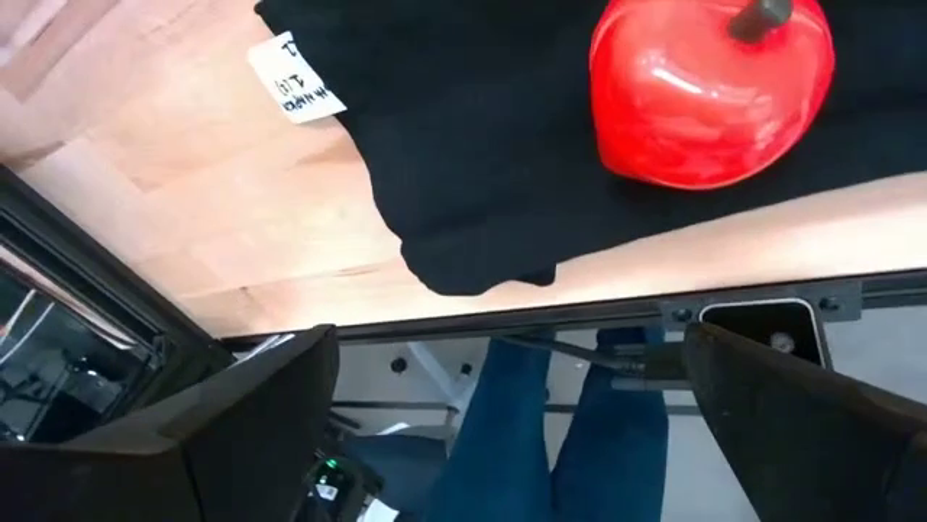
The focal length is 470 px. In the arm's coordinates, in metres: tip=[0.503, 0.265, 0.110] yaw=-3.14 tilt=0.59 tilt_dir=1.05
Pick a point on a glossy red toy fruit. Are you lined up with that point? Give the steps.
Glossy red toy fruit: at (709, 89)
Spot straight below the gripper: (582, 140)
Offset right in the picture ≈ 0.027 m
Offset up in the picture ≈ 0.040 m
Picture right, in the arm's axes = (cos(yaw), sin(yaw)) = (cos(-3.14), sin(-3.14)) = (-1.000, -0.002)
Picture up, in the arm's axes = (-sin(yaw), cos(yaw)) = (0.002, -1.000)
Move = offset right × picture right + offset up × picture up = 0.027 × (-1.000, -0.002) + 0.040 × (0.002, -1.000) = (-0.027, -0.040) m
New position = tip + move = (0.503, 0.265) + (-0.027, -0.040) = (0.476, 0.225) m
Distance to move = √((-0.027)² + (-0.040)²) = 0.048 m
Lined up (within 0.02 m)? 0.048 ≥ 0.02, so no
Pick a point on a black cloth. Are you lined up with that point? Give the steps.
Black cloth: at (478, 145)
Spot straight below the gripper: (582, 140)
Offset right in the picture ≈ -0.037 m
Offset up in the picture ≈ -0.011 m
Picture right, in the arm's axes = (cos(yaw), sin(yaw)) = (cos(-3.14), sin(-3.14)) = (-1.000, -0.002)
Picture up, in the arm's axes = (-sin(yaw), cos(yaw)) = (0.002, -1.000)
Move = offset right × picture right + offset up × picture up = -0.037 × (-1.000, -0.002) + (-0.011) × (0.002, -1.000) = (0.037, 0.011) m
New position = tip + move = (0.503, 0.265) + (0.037, 0.011) = (0.540, 0.276) m
Distance to move = √(0.037² + 0.011²) = 0.039 m
Lined up (within 0.02 m)? 0.039 ≥ 0.02, so no
